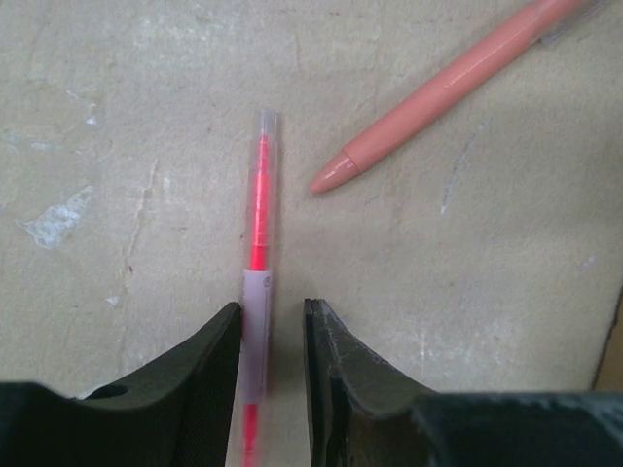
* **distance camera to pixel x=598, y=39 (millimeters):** 143
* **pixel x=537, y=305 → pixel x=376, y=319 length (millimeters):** 59
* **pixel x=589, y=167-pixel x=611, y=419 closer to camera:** pixel x=611, y=419
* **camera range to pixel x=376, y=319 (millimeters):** 153
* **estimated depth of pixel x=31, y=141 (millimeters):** 144
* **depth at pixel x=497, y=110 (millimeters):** 145
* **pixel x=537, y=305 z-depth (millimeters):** 153
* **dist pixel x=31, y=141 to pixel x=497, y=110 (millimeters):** 163
